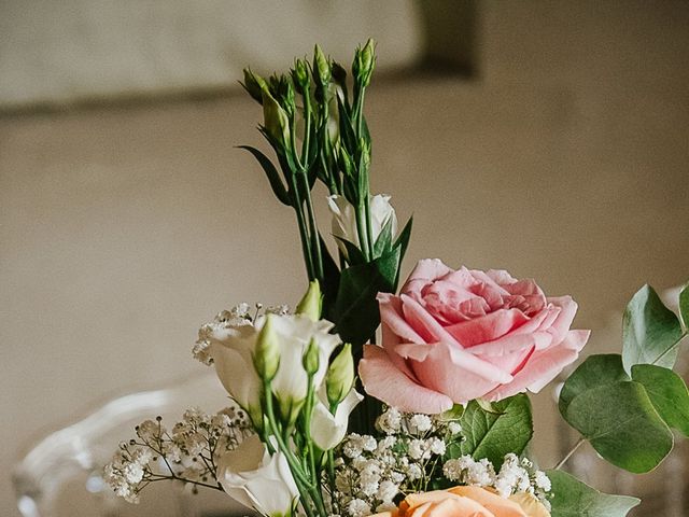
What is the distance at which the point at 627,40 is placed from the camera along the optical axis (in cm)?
175

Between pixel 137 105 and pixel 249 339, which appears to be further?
pixel 137 105

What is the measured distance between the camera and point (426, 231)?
172 cm

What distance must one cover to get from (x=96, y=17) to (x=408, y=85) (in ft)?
1.73

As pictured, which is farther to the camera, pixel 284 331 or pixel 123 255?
pixel 123 255

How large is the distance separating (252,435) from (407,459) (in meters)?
0.09

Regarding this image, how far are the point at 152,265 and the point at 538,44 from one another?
0.77 meters

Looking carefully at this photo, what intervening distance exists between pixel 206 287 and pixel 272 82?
1112 mm

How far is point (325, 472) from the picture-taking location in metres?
0.56

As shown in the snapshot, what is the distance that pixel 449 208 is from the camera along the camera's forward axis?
68.1 inches

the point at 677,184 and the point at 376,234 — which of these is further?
the point at 677,184

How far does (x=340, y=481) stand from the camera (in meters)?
0.54

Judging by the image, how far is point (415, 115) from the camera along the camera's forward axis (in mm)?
1700

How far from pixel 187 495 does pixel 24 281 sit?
1.62 feet

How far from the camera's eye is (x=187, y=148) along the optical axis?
1.65 m

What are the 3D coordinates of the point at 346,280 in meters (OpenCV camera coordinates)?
(0.00, 0.01, 0.57)

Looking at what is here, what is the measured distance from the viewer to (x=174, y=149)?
5.39 ft

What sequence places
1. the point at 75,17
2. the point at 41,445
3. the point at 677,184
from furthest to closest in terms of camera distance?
the point at 677,184
the point at 75,17
the point at 41,445

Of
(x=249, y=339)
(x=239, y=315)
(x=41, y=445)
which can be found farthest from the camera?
(x=41, y=445)

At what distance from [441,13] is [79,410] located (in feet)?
3.02

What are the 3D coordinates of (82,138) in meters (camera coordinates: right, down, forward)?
(-0.43, -0.20, 1.62)

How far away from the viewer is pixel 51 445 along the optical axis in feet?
4.18

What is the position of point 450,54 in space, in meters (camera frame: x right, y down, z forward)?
(0.19, -0.36, 1.73)
